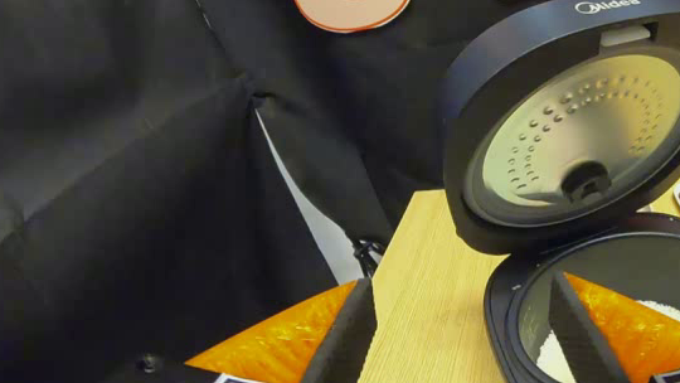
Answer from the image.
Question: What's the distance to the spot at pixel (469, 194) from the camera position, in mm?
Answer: 279 millimetres.

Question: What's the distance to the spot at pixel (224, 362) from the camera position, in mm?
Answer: 102 millimetres.

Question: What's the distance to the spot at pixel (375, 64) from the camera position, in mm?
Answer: 790 millimetres.

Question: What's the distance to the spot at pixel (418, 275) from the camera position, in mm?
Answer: 634 millimetres.

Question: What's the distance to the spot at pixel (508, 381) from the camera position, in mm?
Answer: 260 millimetres.

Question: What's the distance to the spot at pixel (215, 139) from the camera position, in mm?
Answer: 922 millimetres.

